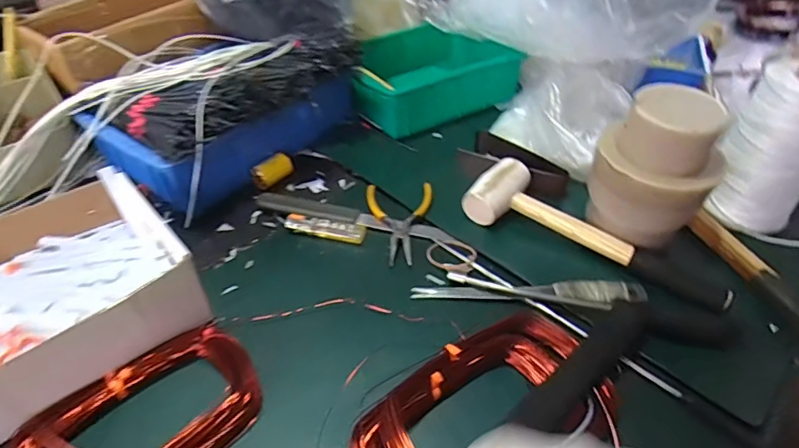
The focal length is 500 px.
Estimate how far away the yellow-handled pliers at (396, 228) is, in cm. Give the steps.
Edge pixels: (429, 182), (391, 266)
Actual size across the view ≈ 10.0 cm
Size in pixels = sqrt((429 - 391)^2 + (266 - 182)^2) = 92 px
Depth = focal length * actual size / size in pixels = 500 * 10.0 / 92 = 54.3 cm
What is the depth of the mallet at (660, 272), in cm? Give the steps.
Edge pixels: (463, 195), (734, 294)
Actual size across the view ≈ 29.1 cm
Size in pixels = sqrt((734 - 463)^2 + (294 - 195)^2) = 289 px
Depth = focal length * actual size / size in pixels = 500 * 29.1 / 289 = 50.3 cm
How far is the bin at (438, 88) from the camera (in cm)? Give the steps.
Edge pixels: (356, 99), (523, 54)
Actual size across the view ≈ 25.3 cm
Size in pixels = sqrt((523 - 356)^2 + (99 - 54)^2) = 173 px
Depth = focal length * actual size / size in pixels = 500 * 25.3 / 173 = 73.1 cm
